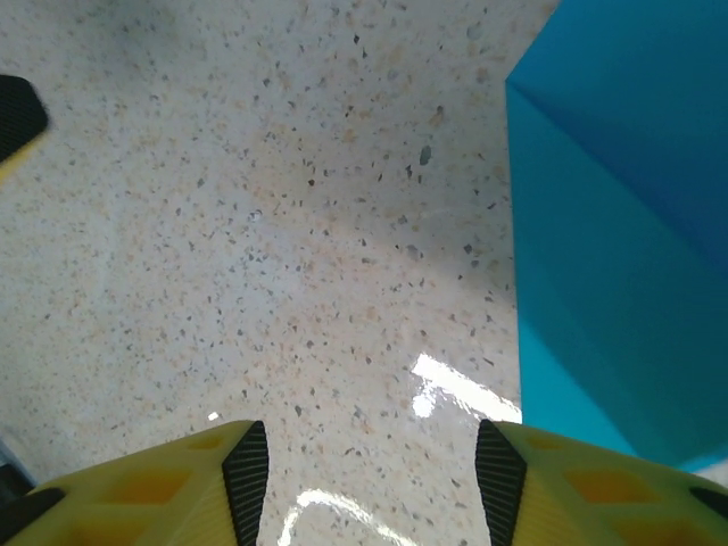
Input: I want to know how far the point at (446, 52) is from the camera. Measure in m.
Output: approx. 0.120 metres
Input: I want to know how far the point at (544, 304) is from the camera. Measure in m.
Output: approx. 0.115 metres
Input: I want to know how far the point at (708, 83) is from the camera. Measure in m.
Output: approx. 0.091 metres
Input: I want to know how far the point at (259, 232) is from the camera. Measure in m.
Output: approx. 0.165 metres
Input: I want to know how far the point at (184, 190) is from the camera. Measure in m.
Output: approx. 0.181 metres
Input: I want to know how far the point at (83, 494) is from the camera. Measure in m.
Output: approx. 0.062 metres
